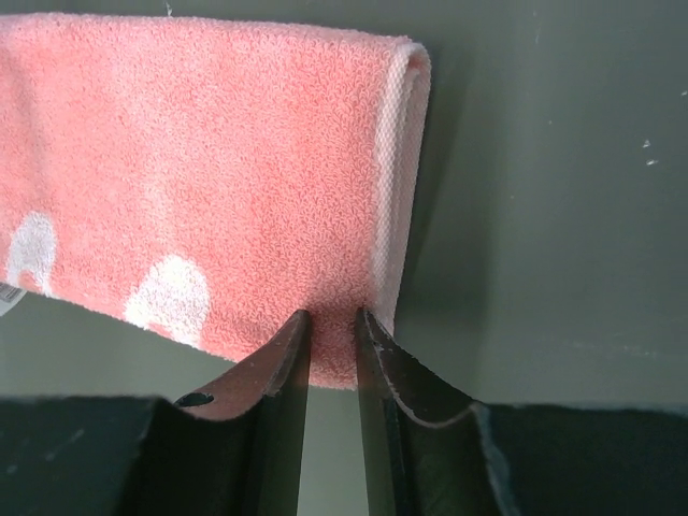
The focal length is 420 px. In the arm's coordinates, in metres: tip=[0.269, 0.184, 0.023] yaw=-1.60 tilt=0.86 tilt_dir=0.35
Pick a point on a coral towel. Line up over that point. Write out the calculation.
Coral towel: pixel (215, 161)
Where the gripper would land: (333, 318)
Gap right in the image ≈ -0.041 m
Gap up in the image ≈ 0.055 m
Image right, in the arm's axes = (cos(yaw), sin(yaw)) = (cos(-1.60), sin(-1.60)) = (-0.029, -1.000)
Image up, in the arm's axes = (-sin(yaw), cos(yaw)) = (1.000, -0.029)
Move = gap right * image right + gap up * image up = -0.041 * (-0.029, -1.000) + 0.055 * (1.000, -0.029) = (0.056, 0.039) m
Target = tip + move = (0.269, 0.184) + (0.056, 0.039) = (0.325, 0.223) m
Length of the move = sqrt(0.056^2 + 0.039^2) = 0.068 m
Lined up already (within 0.02 m)? 0.068 >= 0.02, so no
